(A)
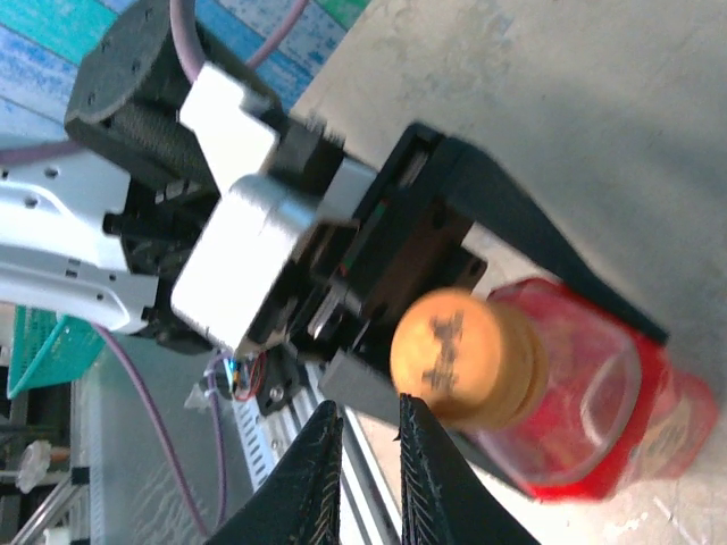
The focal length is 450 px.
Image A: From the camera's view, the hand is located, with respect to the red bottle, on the left.
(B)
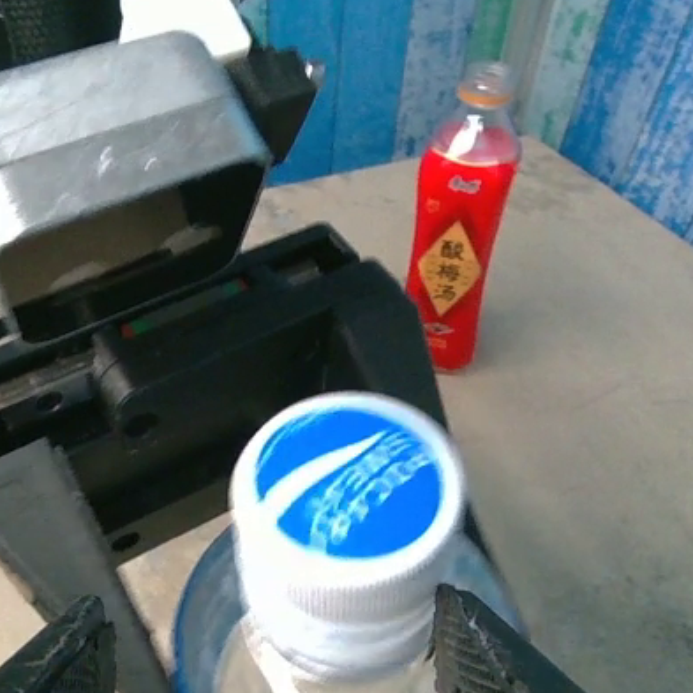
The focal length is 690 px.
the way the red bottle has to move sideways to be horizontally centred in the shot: left.
